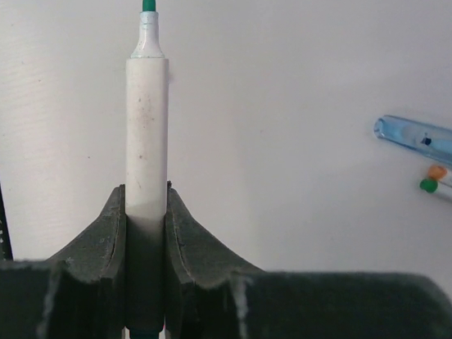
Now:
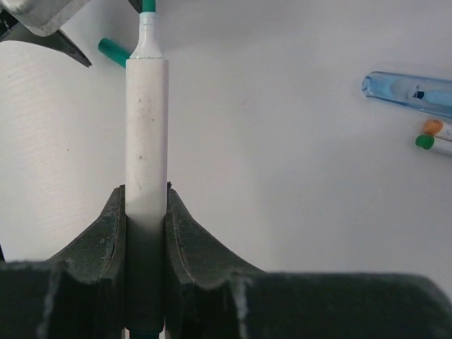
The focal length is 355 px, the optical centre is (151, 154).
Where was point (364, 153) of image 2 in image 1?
[371, 190]
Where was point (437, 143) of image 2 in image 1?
[440, 188]
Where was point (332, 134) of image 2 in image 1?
[342, 169]
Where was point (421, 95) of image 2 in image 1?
[428, 141]
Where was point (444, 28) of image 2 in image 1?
out of view
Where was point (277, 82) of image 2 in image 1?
[295, 114]
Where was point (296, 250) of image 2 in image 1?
hidden
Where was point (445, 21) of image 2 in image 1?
out of view
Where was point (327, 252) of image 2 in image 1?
hidden
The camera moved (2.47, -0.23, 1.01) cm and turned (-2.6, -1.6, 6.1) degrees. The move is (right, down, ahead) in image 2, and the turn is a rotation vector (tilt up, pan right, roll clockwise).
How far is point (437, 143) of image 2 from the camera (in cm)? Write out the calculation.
Match in image 1: (440, 188)
Lens distortion: too large to triangulate
Depth by eye ≈ 26.0 cm
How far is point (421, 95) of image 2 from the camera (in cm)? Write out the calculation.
Match in image 1: (428, 141)
Lens distortion: too large to triangulate
Depth by eye ≈ 26.3 cm
